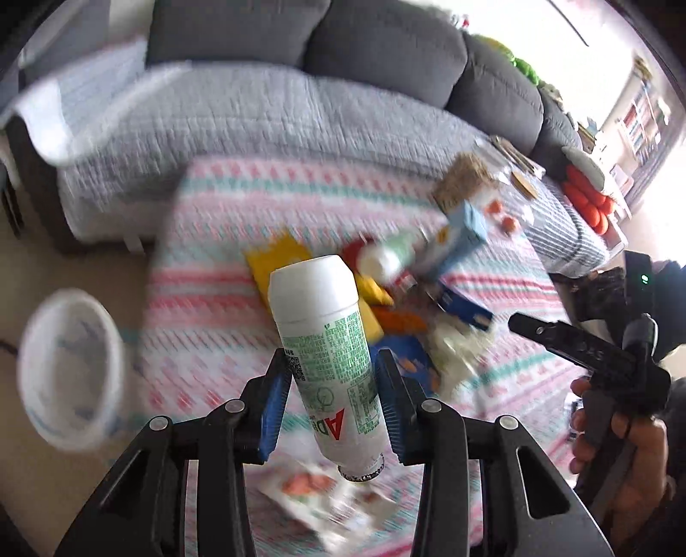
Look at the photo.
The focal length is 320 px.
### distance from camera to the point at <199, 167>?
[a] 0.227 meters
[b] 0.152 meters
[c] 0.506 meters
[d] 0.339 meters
d

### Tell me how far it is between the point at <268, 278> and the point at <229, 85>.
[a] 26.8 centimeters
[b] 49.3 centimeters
b

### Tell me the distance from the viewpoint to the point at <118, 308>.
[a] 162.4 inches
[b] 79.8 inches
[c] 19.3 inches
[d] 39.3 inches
c

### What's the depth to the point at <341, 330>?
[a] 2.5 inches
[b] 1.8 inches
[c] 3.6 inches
c

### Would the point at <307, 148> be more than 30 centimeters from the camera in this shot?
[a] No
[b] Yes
b

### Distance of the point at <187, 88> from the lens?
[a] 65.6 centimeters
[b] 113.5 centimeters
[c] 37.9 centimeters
c

